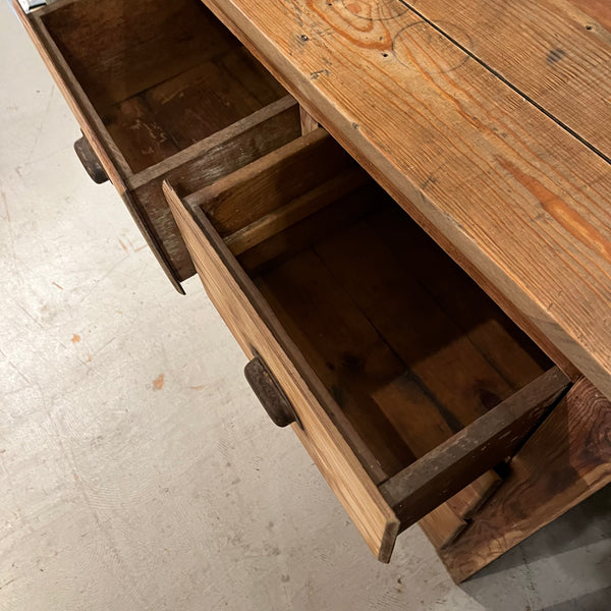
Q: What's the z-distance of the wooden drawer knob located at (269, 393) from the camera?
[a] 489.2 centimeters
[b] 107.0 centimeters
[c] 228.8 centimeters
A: [b] 107.0 centimeters
